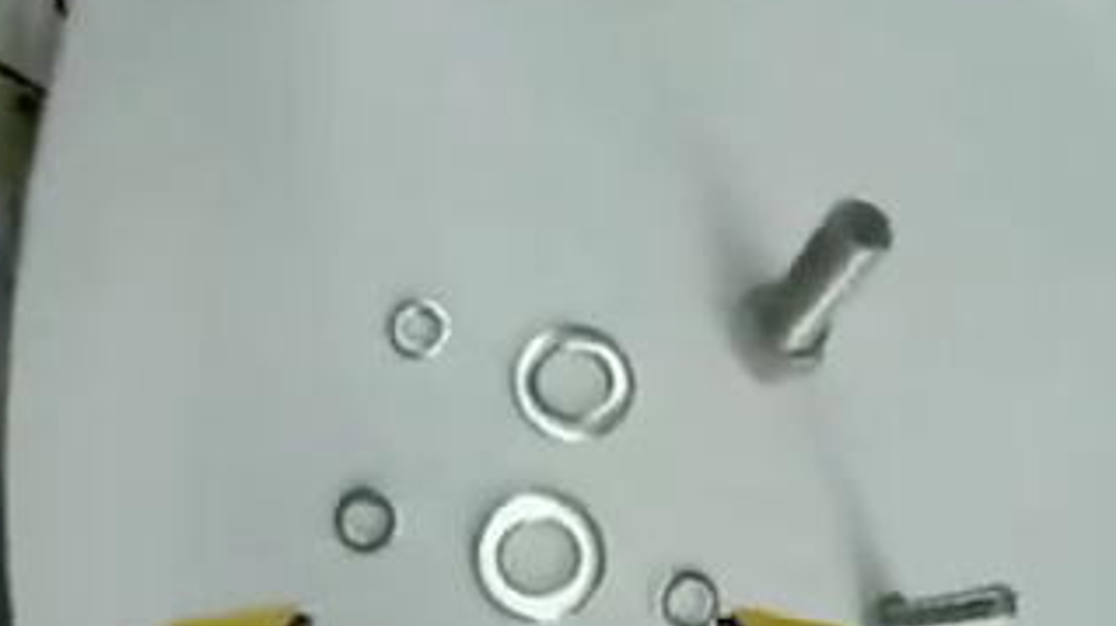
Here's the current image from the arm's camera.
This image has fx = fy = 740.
How wide is the washer at [540, 554], so I know how far to open the claw?
1: 2 centimetres
2: 3 centimetres
3: 1 centimetre
4: 6 centimetres
2
Report the depth value at the washer at [540, 554].
1: 44 centimetres
2: 29 centimetres
3: 19 centimetres
4: 68 centimetres
3
